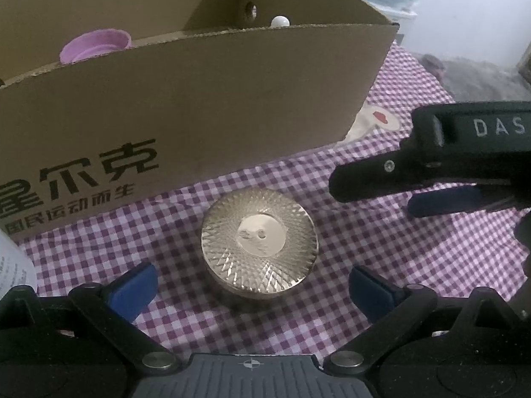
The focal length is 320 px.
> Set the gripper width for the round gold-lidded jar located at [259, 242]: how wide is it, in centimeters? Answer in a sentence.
The span of the round gold-lidded jar located at [259, 242] from edge to edge is 5.3 cm.
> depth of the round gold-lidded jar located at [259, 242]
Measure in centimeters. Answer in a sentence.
The estimated depth of the round gold-lidded jar located at [259, 242] from the camera is 14.4 cm.
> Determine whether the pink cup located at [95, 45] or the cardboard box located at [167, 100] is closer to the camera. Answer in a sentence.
From the camera's viewpoint, the closer of the pink cup located at [95, 45] and the cardboard box located at [167, 100] is the cardboard box.
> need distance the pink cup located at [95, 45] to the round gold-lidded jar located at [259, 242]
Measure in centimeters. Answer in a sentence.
The round gold-lidded jar located at [259, 242] lies at a distance from the pink cup located at [95, 45] of about 25.8 cm.
